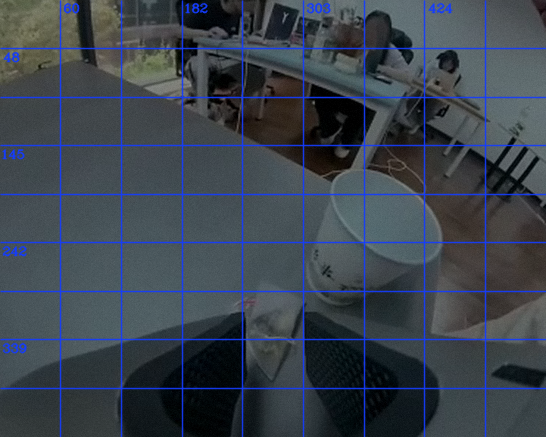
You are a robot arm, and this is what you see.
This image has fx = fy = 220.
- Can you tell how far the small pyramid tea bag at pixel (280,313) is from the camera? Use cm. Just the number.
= 15.6
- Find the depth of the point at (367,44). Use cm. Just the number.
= 78.3
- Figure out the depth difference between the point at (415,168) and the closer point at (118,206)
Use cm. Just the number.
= 178.6
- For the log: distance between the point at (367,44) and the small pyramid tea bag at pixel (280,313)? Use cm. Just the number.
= 113.9
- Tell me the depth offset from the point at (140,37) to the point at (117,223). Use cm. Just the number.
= -136.5
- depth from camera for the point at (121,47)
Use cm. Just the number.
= 146.6
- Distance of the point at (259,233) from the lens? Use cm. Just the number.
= 20.5
